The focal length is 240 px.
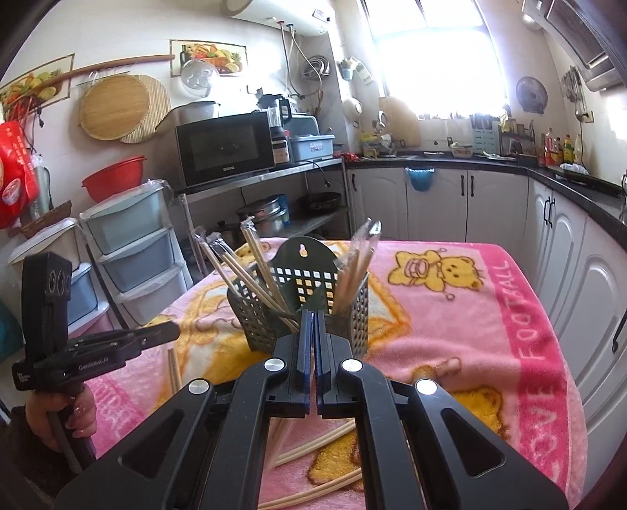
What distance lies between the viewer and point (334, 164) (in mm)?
1637

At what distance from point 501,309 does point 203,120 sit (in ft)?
3.517

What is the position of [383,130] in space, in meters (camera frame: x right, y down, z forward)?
(0.561, -0.981, 1.615)

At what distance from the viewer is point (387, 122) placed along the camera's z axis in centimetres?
164.6

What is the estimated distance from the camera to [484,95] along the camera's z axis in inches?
48.07

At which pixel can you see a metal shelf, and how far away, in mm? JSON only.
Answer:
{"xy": [259, 177], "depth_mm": 1041}

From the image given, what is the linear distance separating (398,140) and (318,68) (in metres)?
0.901

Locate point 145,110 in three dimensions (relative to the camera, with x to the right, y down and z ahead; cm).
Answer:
(-81.6, -72.7, 80.1)

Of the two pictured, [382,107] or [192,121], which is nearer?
[192,121]

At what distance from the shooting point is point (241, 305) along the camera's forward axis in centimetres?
31.4

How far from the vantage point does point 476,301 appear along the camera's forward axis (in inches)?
13.99

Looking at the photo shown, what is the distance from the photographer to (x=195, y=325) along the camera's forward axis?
1.396ft

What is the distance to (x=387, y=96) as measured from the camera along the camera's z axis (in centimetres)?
166.2

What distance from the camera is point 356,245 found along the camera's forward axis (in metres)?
0.195

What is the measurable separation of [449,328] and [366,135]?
6.488 feet

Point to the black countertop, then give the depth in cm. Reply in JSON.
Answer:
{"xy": [451, 160], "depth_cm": 119.6}

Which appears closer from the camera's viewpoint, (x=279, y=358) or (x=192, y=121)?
(x=279, y=358)

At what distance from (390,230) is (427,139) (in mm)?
884

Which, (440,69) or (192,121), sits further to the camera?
(440,69)
